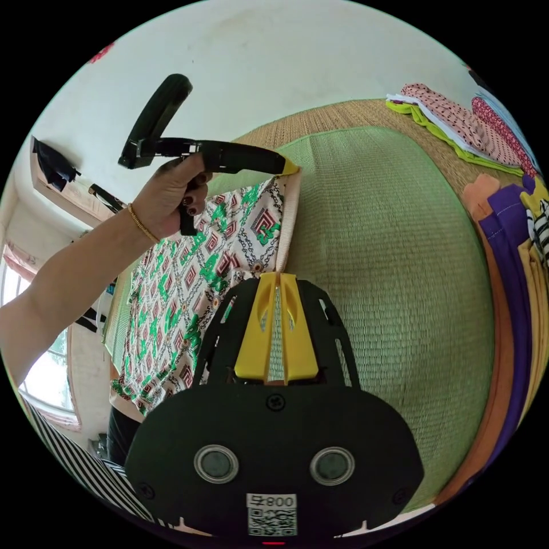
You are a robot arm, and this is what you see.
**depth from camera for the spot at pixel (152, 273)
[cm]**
43.4 centimetres

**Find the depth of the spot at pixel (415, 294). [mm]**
129 millimetres

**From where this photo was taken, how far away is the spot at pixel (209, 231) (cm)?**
33.0 centimetres

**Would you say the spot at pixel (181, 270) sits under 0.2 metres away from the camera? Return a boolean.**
false

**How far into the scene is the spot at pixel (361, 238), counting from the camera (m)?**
0.174 metres

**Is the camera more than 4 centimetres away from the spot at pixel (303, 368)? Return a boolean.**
true

